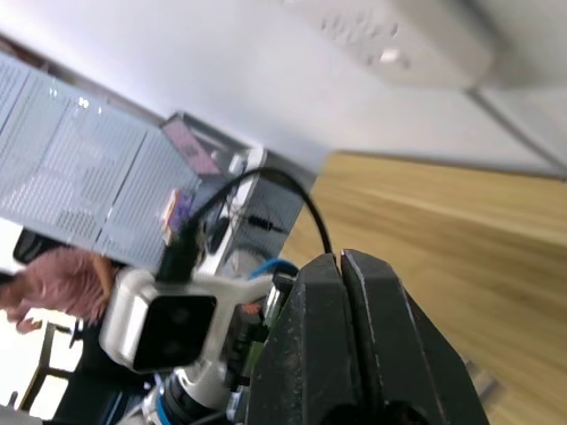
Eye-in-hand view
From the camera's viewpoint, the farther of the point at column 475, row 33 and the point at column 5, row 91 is the point at column 5, row 91.
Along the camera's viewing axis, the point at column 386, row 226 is 21.4 inches out.
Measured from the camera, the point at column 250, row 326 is 9.1 inches away.
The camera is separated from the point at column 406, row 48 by 9.3 inches.
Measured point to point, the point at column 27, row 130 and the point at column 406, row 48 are 53.8 inches apart.
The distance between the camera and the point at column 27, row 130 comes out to 52.1 inches.
